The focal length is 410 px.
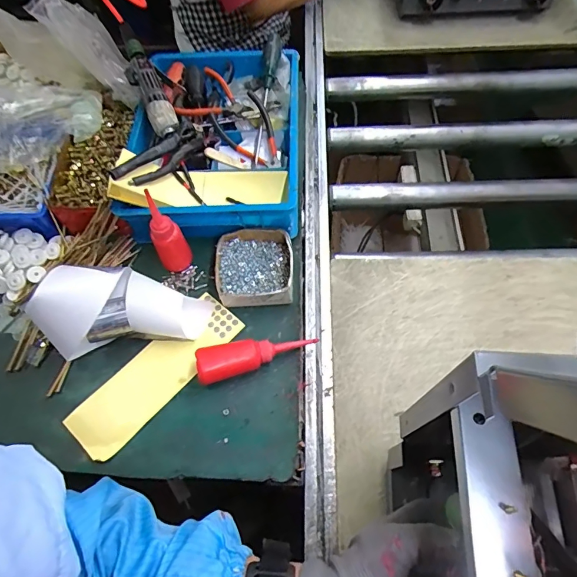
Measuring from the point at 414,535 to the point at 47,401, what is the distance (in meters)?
0.49

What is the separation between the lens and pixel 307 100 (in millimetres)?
823

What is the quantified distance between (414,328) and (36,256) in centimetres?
58.4

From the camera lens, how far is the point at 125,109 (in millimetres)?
711

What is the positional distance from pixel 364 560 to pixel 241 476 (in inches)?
9.51

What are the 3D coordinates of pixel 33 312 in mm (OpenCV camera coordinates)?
(-322, 31, 524)

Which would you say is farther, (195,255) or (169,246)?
(195,255)

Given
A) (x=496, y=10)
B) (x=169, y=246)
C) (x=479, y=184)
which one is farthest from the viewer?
(x=496, y=10)

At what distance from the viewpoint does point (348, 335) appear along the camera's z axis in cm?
61.7

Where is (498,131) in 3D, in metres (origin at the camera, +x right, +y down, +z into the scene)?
(0.408, -0.306, 0.806)

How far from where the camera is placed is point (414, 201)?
75.8 centimetres

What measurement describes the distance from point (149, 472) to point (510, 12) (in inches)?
45.93

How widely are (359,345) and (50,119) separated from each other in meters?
0.59

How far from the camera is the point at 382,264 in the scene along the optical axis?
26.21 inches

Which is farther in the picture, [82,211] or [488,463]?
[82,211]

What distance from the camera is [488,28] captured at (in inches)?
37.58

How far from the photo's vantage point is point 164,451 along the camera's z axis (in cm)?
52.1

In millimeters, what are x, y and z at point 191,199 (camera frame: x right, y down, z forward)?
(-152, -140, 653)

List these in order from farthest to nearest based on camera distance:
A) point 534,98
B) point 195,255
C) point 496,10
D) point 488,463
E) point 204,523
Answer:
point 534,98 > point 496,10 > point 195,255 > point 204,523 > point 488,463

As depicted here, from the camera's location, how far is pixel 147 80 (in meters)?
0.69

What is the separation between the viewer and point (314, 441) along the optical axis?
21.78 inches

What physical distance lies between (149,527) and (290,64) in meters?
0.74

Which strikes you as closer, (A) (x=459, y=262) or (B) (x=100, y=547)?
(B) (x=100, y=547)
